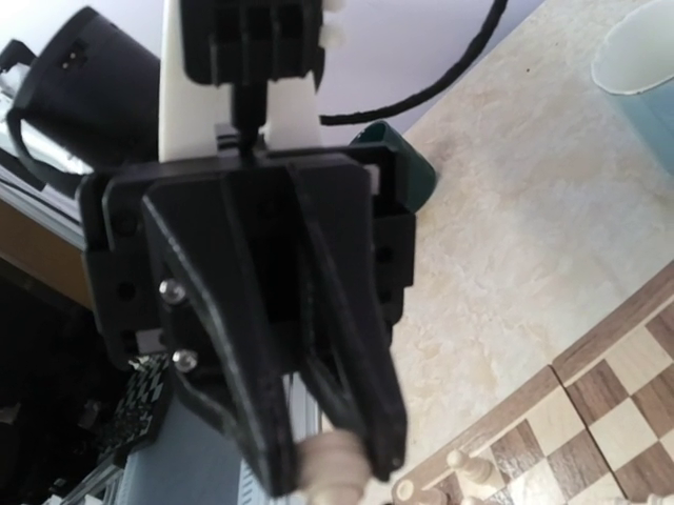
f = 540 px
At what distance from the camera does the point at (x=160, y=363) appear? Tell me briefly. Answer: About 97.8 cm from the camera.
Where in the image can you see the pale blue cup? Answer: (x=642, y=74)
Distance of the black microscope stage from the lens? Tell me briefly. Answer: I can't see the black microscope stage here.
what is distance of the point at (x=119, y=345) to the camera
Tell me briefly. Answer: Roughly 15.9 cm from the viewpoint.
